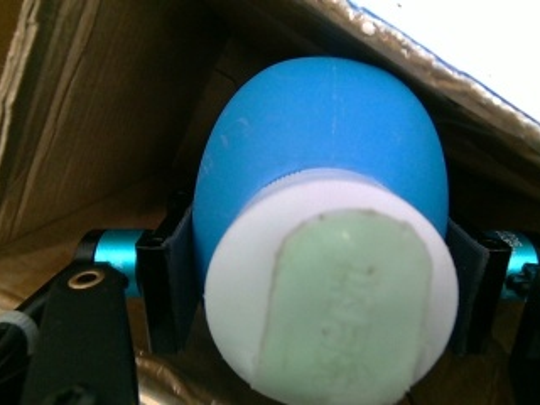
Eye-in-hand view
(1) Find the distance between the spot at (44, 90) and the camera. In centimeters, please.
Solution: 8.1 centimeters.
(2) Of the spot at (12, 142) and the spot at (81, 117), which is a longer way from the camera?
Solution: The spot at (81, 117).
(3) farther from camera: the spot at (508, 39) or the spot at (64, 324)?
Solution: The spot at (508, 39).
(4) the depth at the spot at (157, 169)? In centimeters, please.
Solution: 20.9 centimeters.
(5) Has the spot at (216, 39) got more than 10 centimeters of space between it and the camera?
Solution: Yes.
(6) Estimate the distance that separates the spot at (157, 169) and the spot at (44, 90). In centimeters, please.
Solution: 12.8 centimeters.
